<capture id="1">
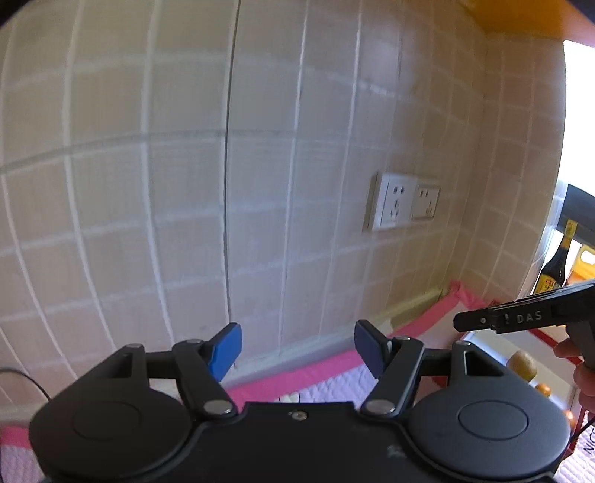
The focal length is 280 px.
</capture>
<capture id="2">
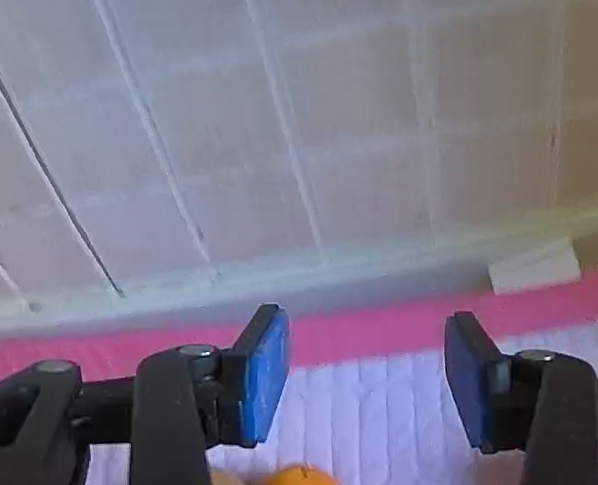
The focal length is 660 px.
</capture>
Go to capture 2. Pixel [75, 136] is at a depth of 35.9 centimetres.
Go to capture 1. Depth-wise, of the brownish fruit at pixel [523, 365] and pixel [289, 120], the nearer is pixel [289, 120].
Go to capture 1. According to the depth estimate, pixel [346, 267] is 40.4 centimetres from the camera.
